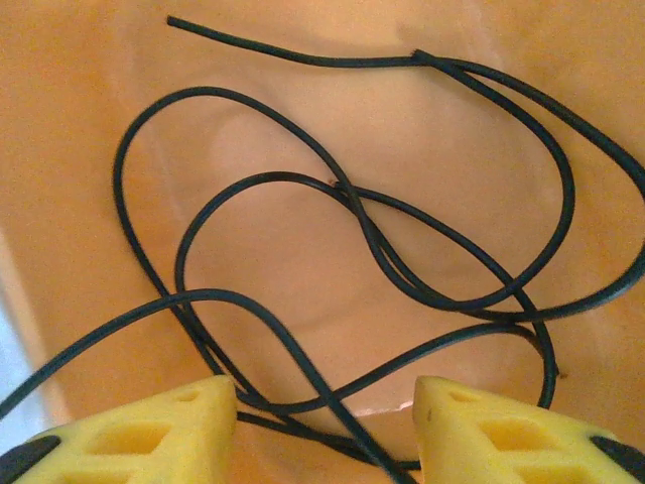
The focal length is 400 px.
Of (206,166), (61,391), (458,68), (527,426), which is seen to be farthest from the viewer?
(206,166)

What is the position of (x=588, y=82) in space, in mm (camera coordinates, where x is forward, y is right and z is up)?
(104, 70, 44)

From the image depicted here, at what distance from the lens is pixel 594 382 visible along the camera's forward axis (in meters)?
0.13

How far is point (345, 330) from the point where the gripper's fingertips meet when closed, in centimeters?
5.6

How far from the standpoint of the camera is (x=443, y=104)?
13.5 cm

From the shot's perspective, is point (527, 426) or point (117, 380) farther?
point (117, 380)

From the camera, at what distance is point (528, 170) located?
0.13 meters

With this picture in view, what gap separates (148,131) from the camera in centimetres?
15.6

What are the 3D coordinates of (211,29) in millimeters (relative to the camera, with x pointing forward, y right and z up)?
(147, -42, 81)

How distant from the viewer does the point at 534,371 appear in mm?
134

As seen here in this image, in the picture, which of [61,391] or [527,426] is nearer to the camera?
[527,426]

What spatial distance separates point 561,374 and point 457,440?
0.287 feet

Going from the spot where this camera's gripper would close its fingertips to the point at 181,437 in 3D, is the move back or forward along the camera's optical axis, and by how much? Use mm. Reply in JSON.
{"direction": "back", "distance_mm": 29}

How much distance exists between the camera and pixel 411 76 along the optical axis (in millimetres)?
137

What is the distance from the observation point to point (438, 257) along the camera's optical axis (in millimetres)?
138

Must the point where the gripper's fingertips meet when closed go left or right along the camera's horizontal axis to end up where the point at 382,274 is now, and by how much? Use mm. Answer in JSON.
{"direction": "right", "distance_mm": 21}

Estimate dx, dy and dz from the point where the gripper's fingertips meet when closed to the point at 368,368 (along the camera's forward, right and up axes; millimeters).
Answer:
(54, 16, -10)

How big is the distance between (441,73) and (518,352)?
0.325ft

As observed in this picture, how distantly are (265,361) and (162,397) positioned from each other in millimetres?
81

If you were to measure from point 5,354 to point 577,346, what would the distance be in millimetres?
169

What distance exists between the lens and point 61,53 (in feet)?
0.43

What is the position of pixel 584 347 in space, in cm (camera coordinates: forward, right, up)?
(12.9, 8.6, -3.3)

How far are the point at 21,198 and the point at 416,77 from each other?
0.13m

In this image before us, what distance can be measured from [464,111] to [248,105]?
0.253 feet

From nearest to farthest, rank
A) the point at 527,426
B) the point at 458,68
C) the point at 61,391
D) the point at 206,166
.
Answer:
the point at 527,426
the point at 61,391
the point at 458,68
the point at 206,166

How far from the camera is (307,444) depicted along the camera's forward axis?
0.16 meters

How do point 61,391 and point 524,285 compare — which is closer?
point 61,391
